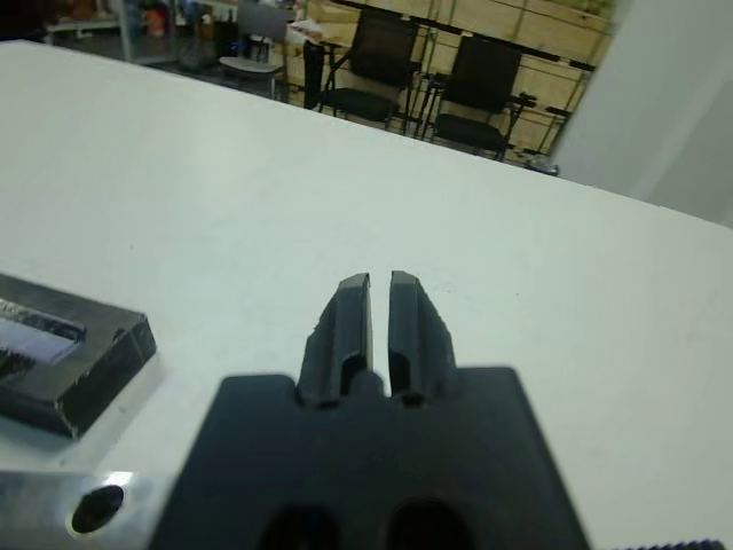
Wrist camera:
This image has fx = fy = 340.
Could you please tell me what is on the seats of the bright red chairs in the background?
The chairs in the background are dark rather than bright red, and nothing is plainly visible on their seats.
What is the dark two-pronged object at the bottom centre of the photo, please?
The robot's gripper
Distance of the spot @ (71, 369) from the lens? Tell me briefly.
Roughly 14.1 centimetres from the viewpoint.
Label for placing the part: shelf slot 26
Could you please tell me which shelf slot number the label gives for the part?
The label gives shelf slot 26 for the part.
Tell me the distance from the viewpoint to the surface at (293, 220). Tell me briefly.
Somewhere near 31.6 centimetres.
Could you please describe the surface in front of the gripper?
It is a plain, smooth white surface, like a tabletop.
